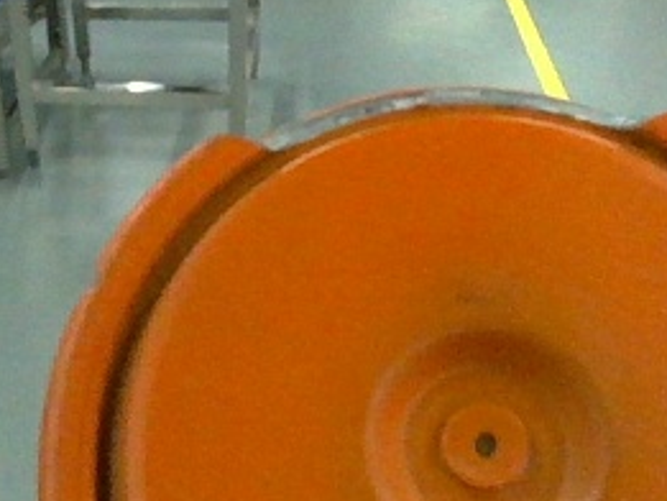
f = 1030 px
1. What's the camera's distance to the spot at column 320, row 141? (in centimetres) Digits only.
7.0
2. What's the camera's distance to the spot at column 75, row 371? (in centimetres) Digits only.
6.9
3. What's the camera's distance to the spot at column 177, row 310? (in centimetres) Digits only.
6.9
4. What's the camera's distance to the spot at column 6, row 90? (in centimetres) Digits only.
236.3
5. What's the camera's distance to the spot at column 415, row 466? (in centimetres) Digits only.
7.2
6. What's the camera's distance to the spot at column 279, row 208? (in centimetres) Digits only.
7.0
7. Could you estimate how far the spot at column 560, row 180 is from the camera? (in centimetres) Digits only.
6.9
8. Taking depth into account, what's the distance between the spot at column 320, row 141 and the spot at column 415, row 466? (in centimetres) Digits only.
2.4
